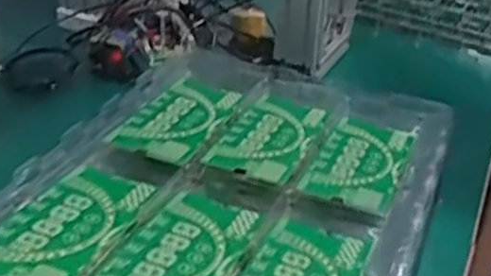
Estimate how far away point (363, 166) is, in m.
0.99
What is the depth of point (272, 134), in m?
1.01
